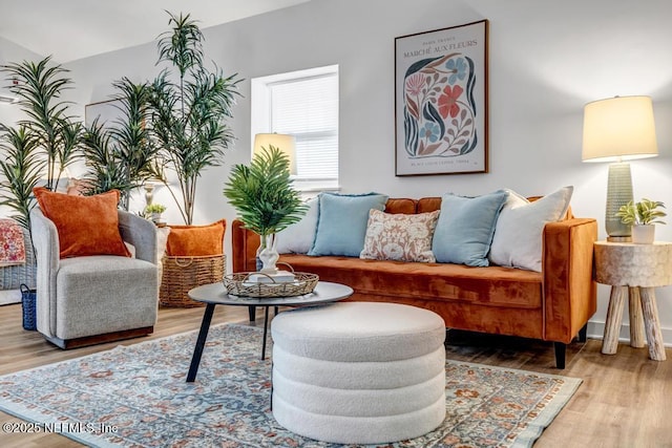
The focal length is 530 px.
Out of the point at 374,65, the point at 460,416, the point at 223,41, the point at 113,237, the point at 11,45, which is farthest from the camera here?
the point at 11,45

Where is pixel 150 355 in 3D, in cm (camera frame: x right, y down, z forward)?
(-95, 68, 275)

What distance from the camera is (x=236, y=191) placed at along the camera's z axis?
84.7 inches

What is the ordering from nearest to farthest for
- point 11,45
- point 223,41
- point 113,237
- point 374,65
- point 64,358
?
point 64,358 → point 113,237 → point 374,65 → point 223,41 → point 11,45

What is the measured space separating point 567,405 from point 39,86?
3575mm

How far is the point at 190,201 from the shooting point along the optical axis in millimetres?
4730

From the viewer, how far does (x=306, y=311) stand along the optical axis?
2.03 meters

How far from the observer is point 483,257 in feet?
10.1

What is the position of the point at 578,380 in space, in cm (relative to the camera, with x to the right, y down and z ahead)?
(107, 69, 237)

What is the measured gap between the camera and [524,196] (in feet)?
11.6

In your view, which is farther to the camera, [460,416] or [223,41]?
[223,41]

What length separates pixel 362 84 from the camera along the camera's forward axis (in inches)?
165

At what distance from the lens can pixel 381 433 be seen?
1.69 m

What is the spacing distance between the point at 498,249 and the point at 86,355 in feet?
7.51

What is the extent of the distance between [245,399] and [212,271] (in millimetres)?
2358

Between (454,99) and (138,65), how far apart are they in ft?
11.7

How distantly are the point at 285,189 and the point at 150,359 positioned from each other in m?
1.21

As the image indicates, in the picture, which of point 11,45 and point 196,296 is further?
point 11,45

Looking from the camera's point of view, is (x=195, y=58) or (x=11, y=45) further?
(x=11, y=45)

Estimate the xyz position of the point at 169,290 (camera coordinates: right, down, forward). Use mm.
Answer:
(-1309, 520, 4203)

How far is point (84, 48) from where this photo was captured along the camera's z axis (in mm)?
6004

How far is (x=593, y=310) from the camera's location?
309 cm

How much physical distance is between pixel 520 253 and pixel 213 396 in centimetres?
174
